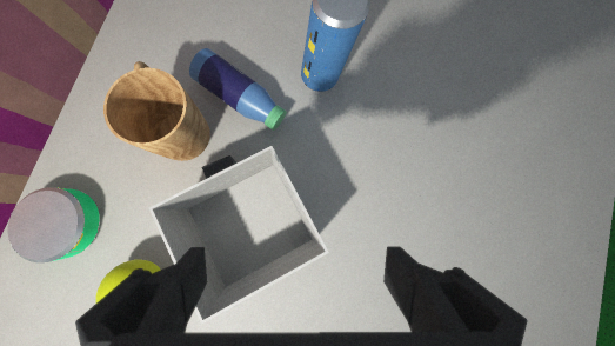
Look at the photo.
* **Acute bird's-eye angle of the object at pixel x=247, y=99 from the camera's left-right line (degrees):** 36°
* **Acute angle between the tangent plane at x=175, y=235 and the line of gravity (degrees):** 0°
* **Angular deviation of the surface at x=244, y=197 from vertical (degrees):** 90°
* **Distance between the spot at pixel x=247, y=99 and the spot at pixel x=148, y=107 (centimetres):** 11.8 centimeters
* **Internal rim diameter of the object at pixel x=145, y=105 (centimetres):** 7.3 centimeters
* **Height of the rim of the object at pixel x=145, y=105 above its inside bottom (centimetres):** 9.7 centimeters
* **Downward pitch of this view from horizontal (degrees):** 80°
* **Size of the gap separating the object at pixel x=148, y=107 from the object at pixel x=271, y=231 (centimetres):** 5.1 centimeters
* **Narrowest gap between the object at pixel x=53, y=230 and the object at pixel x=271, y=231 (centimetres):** 10.7 centimeters
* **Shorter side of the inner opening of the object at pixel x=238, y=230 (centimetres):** 10.8 centimeters
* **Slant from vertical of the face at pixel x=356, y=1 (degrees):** 90°
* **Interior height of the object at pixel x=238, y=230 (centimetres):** 9.4 centimeters
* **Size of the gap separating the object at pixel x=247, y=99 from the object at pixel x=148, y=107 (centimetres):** 2.8 centimeters
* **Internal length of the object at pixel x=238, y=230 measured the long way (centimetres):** 12.3 centimeters
